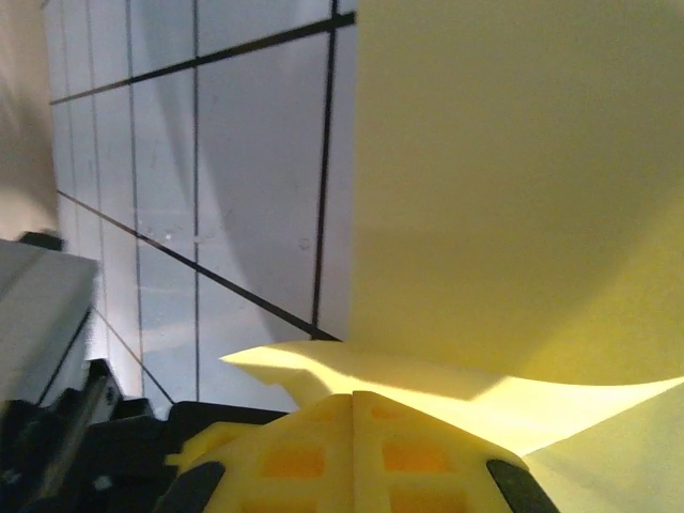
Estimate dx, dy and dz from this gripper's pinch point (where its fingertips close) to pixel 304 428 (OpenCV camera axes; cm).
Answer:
(-0.9, -0.5, -1.9)

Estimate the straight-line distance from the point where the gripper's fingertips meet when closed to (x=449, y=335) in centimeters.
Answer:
3.3

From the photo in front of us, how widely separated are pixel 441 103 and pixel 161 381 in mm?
262

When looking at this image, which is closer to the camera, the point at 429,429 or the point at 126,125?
the point at 429,429

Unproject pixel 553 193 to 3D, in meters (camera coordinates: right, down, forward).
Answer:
(0.043, -0.014, 0.085)

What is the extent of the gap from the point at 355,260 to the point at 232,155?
8.5 cm

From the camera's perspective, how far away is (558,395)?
3.45 inches

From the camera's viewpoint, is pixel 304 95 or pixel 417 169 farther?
pixel 304 95

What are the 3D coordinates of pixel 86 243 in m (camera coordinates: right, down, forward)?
(-0.254, -0.018, 0.416)

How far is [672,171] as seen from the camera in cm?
7.1

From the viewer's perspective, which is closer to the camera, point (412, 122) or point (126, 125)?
point (412, 122)

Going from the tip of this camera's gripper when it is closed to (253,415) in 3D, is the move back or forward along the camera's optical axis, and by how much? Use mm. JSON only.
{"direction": "forward", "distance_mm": 34}

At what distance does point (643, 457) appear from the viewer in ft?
0.256

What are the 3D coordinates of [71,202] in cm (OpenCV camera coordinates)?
(-29.4, -6.4, 45.5)

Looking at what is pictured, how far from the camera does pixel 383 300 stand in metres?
0.124

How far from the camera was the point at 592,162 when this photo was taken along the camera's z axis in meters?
0.079

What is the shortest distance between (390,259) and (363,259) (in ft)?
0.036

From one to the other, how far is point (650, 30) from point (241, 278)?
0.517ft

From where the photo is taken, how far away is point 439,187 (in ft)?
0.346

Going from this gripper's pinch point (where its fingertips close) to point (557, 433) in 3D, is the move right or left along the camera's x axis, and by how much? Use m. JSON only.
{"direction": "right", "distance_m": 0.044}

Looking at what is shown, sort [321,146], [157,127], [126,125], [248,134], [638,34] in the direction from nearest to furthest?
1. [638,34]
2. [321,146]
3. [248,134]
4. [157,127]
5. [126,125]

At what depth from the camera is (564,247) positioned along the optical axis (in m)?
0.085

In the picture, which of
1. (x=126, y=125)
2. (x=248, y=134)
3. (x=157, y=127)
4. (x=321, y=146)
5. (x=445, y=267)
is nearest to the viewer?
(x=445, y=267)

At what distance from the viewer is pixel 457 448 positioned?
0.066 metres

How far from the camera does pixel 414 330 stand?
0.116m

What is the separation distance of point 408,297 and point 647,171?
0.061m

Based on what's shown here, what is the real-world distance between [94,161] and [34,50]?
29.6cm
